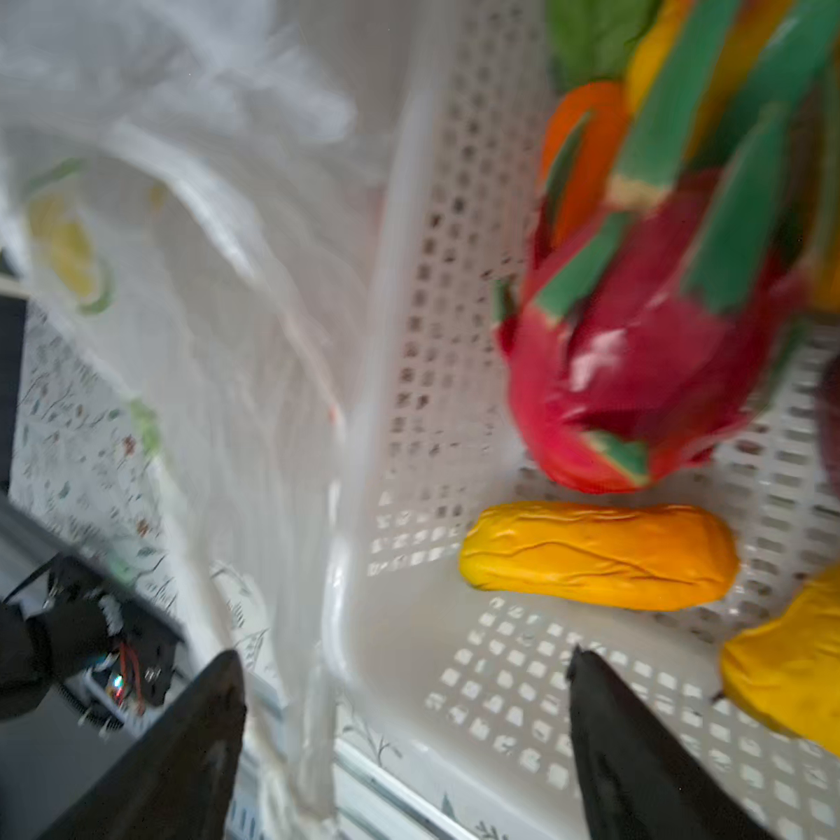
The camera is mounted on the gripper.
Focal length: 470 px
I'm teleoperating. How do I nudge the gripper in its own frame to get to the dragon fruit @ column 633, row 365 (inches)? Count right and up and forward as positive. 2.9, 1.2, 3.1
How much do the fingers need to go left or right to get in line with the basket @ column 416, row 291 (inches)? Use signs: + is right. 0.2
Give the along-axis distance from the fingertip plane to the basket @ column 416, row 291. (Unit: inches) 5.4
